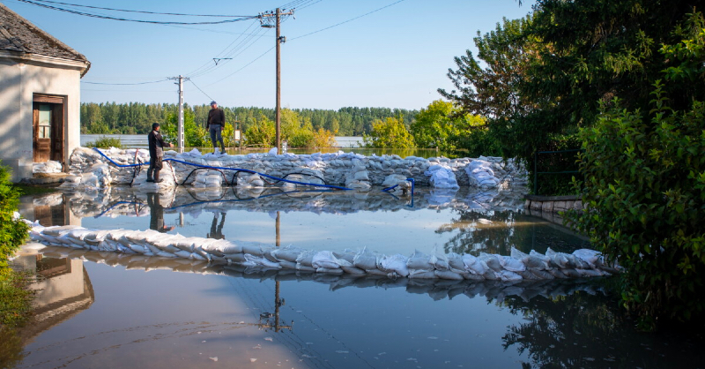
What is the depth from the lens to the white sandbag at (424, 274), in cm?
611.7
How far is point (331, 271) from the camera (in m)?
6.309
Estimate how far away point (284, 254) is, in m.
6.484
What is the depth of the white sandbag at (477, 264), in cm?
609.8
